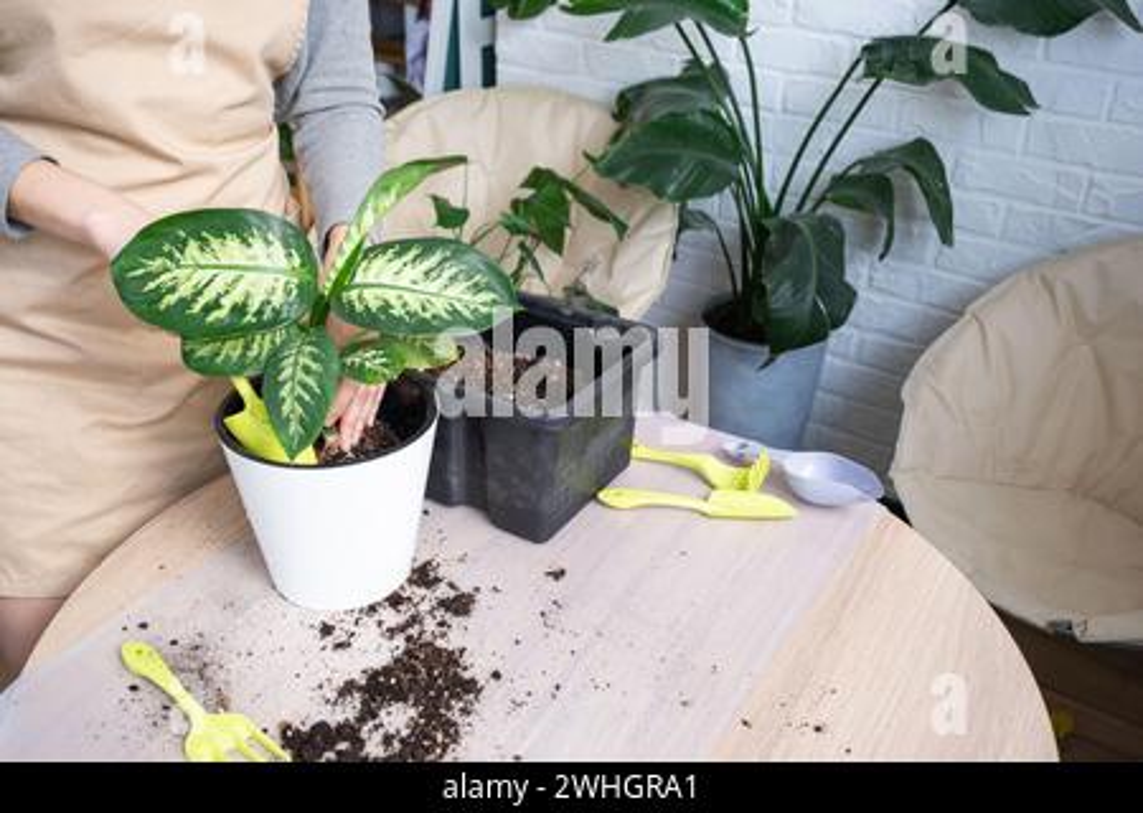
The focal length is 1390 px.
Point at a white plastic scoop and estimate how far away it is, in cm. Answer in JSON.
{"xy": [816, 473], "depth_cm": 139.3}
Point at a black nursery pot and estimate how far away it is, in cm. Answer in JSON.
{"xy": [547, 438], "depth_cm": 126.0}
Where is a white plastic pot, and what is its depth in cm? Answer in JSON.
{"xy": [339, 514], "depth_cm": 116.7}
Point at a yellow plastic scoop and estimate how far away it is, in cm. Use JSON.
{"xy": [704, 506], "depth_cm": 136.5}
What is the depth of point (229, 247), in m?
1.089
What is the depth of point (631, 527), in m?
1.348
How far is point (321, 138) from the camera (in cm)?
146.9
